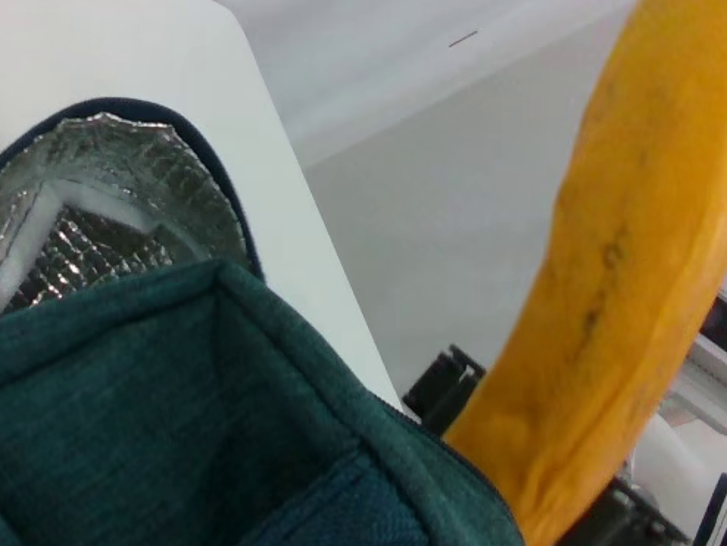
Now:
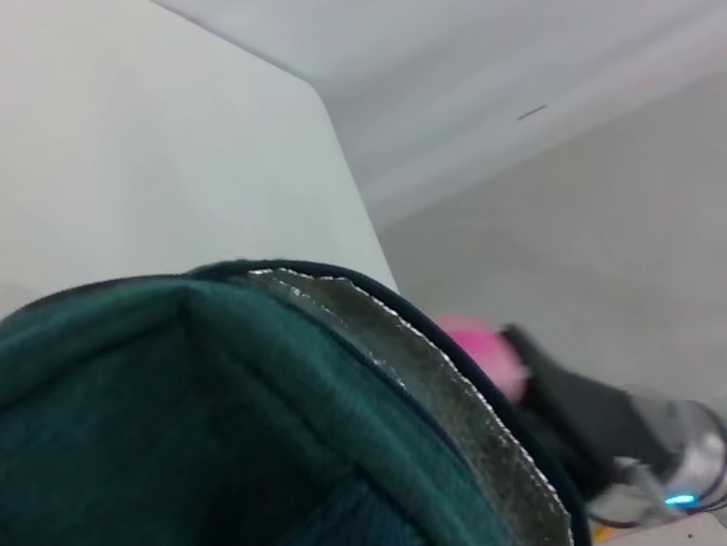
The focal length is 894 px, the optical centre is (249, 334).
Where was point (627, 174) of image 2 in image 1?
[557, 103]
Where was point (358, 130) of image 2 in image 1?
[282, 59]
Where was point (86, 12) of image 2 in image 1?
out of view
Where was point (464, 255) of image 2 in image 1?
[397, 188]
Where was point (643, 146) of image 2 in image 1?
[573, 74]
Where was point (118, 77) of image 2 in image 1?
[4, 1]
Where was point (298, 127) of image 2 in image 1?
[213, 56]
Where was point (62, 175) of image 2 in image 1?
out of view
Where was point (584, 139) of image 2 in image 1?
[515, 67]
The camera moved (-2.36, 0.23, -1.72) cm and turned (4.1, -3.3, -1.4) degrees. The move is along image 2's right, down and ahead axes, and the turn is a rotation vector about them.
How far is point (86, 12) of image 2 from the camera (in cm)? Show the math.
In image 1: out of view, so can't triangulate
Estimated depth ≈ 52.0 cm
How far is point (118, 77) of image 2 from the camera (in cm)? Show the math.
In image 1: (4, 1)
Lens distortion: small
Without the rotation = (4, 1) rotated by (-4.1, 3.3, 1.4) degrees = (71, 71)
Disparity in x = 71 − 118 = -47 px
Pixels from centre = 71 − 249 = -178 px
Depth = (focal length × move right − pixels from centre × move ahead) ÷ disparity = (894 × (-2.36) − (-178) × (-1.72)) ÷ (-47) = (-2109.84 − 306.16) ÷ (-47) = -2416 ÷ (-47) = 51.4 cm
